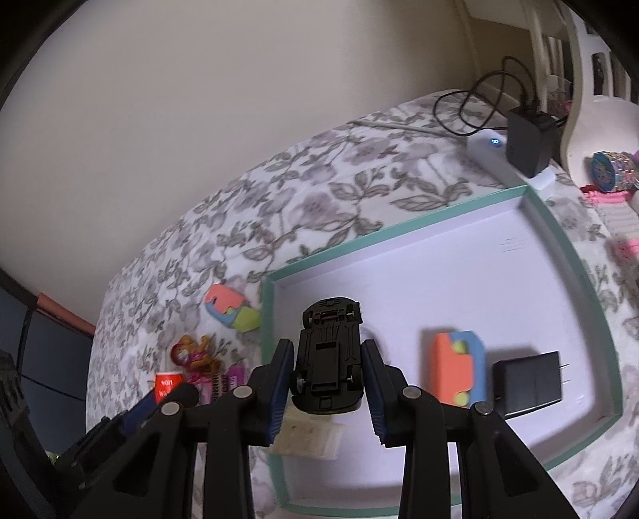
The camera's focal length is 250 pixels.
The estimated depth of pixel (275, 137) from the camera is 43.7 cm.
Pixel (275, 137) lies at a distance from pixel (437, 150) of about 32.5 cm.
The nearer to the camera, of pixel (227, 339) and pixel (138, 216), is pixel (227, 339).
Between pixel (383, 412) and pixel (437, 150), the one more in the foreground is pixel (383, 412).
Pixel (503, 124) lies at roughly 24.5 cm from the camera.
The direct distance between pixel (138, 216) and pixel (227, 339) works out to 54.2 cm.
Pixel (404, 289) is at a depth of 21.3 cm.
